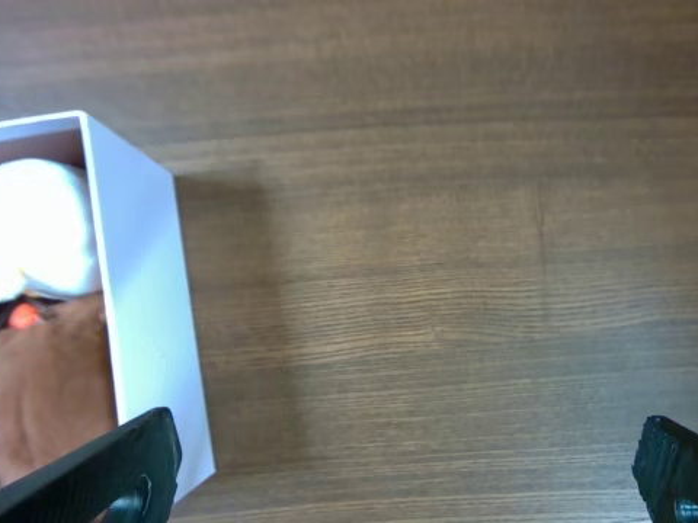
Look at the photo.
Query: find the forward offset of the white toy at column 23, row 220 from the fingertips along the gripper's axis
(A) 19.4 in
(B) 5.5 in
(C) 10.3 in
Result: B
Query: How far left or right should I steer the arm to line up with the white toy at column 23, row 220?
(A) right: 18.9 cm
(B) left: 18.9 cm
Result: B
